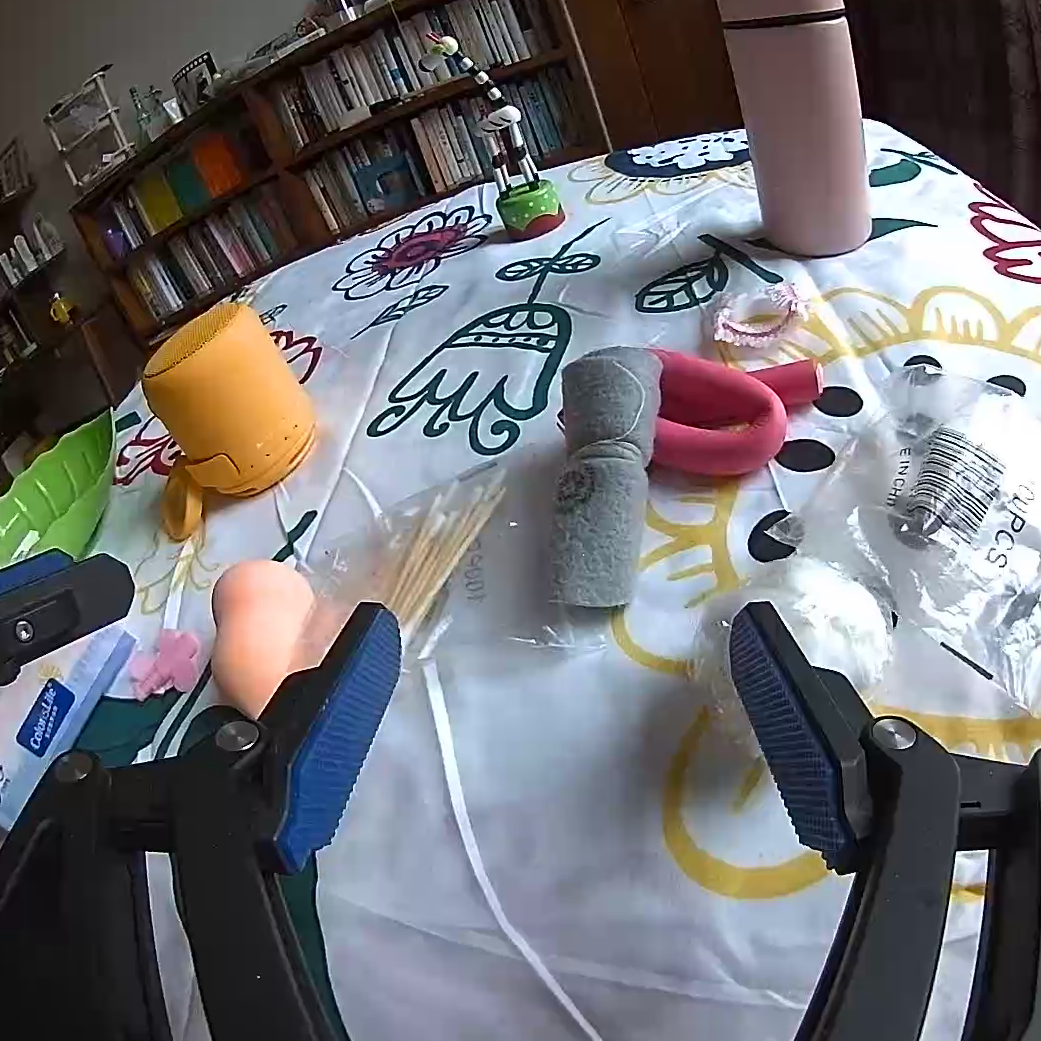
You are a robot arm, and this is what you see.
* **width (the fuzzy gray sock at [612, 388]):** 26 mm
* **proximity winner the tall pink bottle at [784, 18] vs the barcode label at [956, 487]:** the barcode label
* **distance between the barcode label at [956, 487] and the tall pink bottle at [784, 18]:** 215 mm
